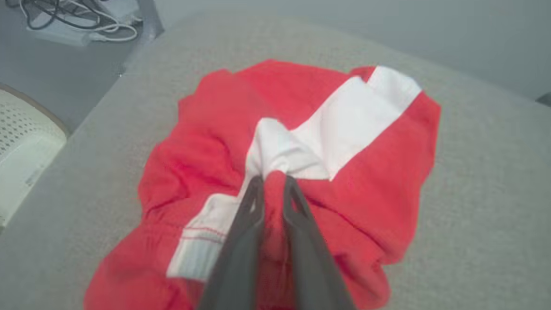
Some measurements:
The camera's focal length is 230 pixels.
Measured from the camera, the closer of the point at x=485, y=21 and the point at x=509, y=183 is the point at x=509, y=183.
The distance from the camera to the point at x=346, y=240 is 11.3 cm.
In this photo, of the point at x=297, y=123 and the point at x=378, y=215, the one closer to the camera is the point at x=378, y=215.
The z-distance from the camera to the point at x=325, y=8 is 45.5 cm.
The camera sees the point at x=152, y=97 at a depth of 18.6 cm.
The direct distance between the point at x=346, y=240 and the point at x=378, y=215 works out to 2.3 cm.
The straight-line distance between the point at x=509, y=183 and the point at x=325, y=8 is 42.7 cm.
